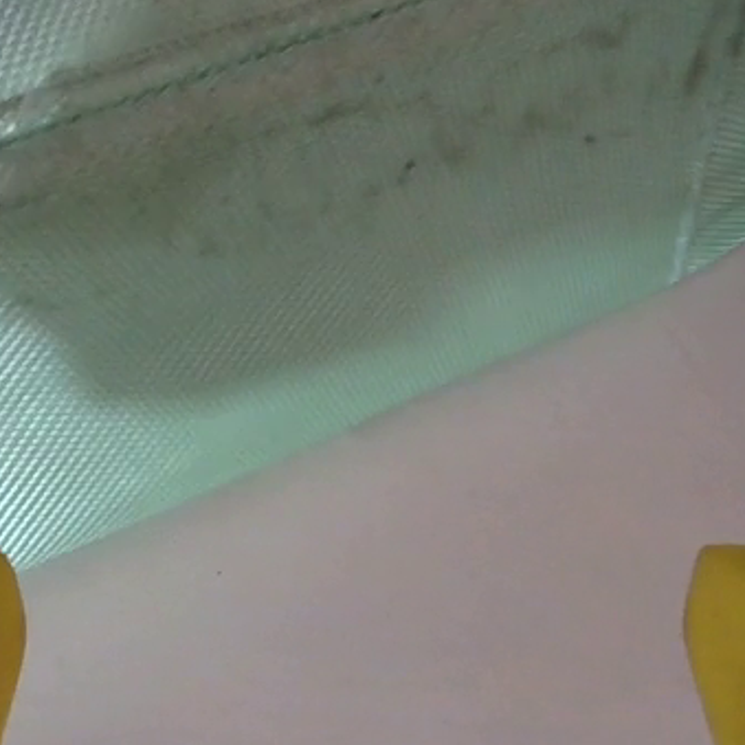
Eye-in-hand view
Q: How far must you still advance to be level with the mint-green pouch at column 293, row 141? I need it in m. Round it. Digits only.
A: 0.04
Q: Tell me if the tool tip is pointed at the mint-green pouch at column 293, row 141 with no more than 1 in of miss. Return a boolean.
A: false
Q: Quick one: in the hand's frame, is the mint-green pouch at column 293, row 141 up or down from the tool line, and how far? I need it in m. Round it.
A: up 0.04
